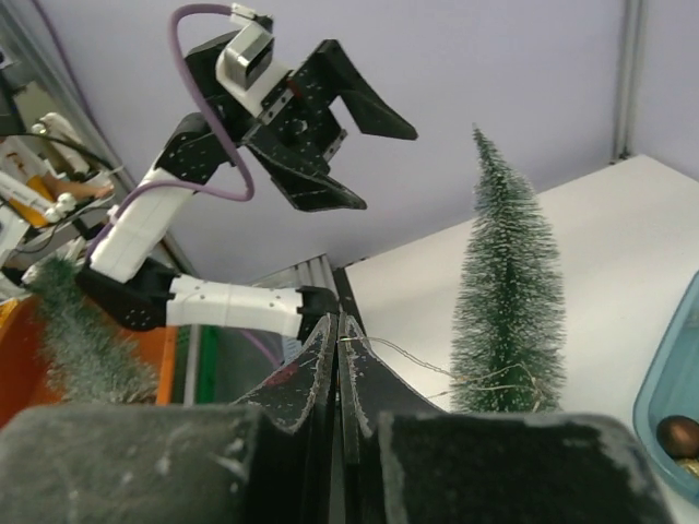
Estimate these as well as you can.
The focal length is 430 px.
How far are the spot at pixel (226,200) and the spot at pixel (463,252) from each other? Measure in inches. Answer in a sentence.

distance from the spot at pixel (226,200) to the spot at pixel (463,252) is roughly 19.6 in

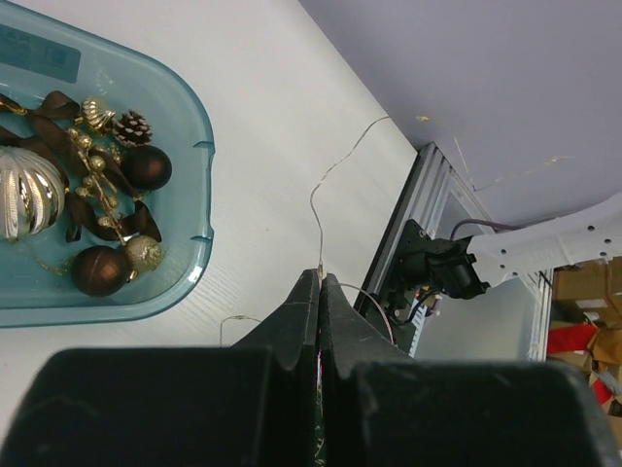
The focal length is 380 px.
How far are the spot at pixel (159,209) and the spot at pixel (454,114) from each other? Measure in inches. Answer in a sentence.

distance from the spot at pixel (159,209) to the spot at pixel (454,114) is roughly 23.7 in

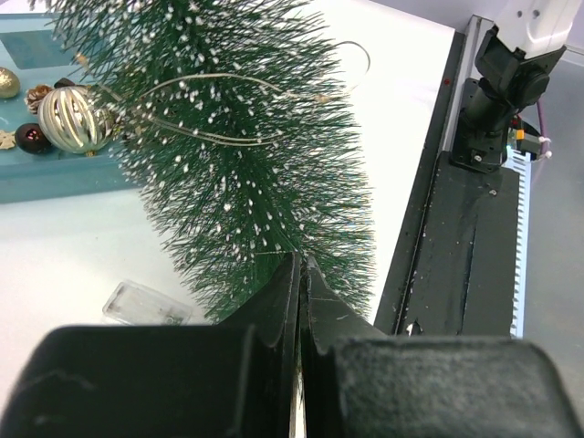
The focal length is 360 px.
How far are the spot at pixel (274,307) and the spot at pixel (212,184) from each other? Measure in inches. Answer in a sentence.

distance from the spot at pixel (274,307) to the spot at pixel (212,184) is roughly 3.2 in

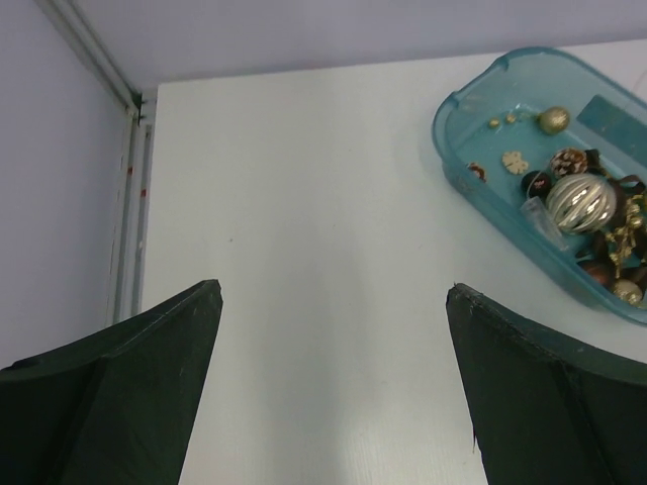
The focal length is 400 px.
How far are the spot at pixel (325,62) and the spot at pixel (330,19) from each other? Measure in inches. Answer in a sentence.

distance from the spot at pixel (325,62) to the spot at pixel (330,19) is roughly 3.0 in

